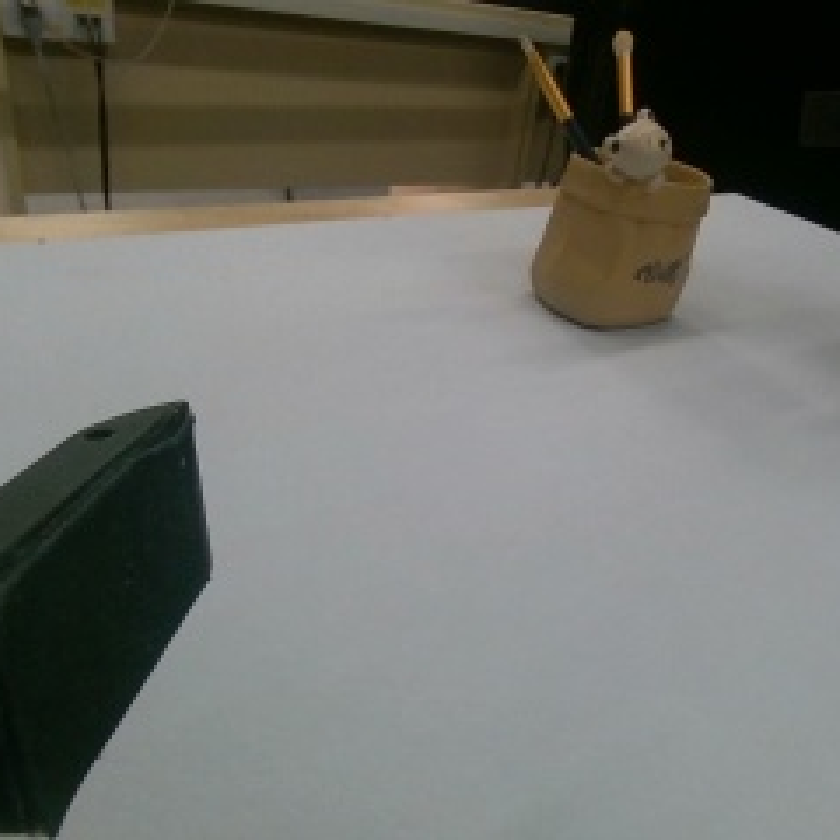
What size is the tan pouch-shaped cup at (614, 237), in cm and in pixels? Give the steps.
Physical size ≈ 7.6 cm
Edge pixels: (550, 216), (690, 263)
Size in the image = sqrt((690 - 550)^2 + (263 - 216)^2) = 148 px
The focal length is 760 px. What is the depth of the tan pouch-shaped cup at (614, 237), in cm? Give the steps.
Depth = focal length * physical size / size in the image = 760 * 7.6 / 148 = 39.0 cm
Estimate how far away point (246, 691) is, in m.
0.181
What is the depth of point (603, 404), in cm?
32.8
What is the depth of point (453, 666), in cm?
19.7
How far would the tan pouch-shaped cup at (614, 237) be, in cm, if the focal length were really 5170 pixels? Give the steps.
Depth = focal length * physical size / size in the image = 5170 * 7.6 / 148 = 265.5 cm
